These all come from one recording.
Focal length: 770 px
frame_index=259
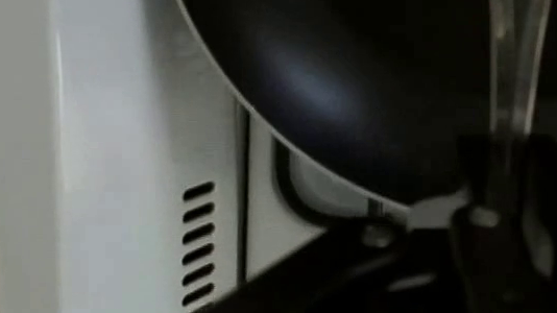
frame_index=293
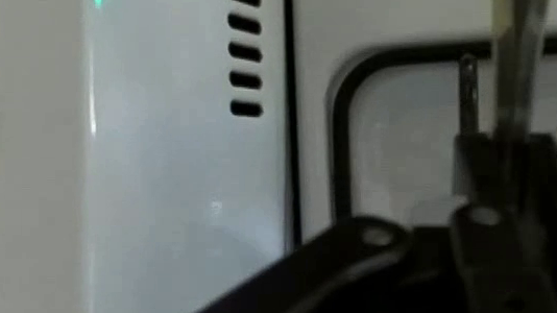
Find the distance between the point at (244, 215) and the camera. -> about 29.1cm
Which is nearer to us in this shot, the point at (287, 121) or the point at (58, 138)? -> the point at (58, 138)
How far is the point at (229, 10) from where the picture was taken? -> about 28.5cm
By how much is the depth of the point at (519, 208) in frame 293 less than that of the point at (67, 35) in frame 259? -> 13.9cm
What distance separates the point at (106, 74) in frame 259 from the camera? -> about 30.6cm
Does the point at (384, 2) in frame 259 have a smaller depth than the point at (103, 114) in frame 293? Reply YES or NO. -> NO
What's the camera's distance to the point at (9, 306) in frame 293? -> about 23.6cm
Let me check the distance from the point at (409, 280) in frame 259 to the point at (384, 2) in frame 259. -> about 20.5cm
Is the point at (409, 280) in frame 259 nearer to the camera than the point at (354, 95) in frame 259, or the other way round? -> the point at (409, 280) in frame 259
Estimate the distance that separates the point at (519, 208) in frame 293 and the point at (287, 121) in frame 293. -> about 19.0cm
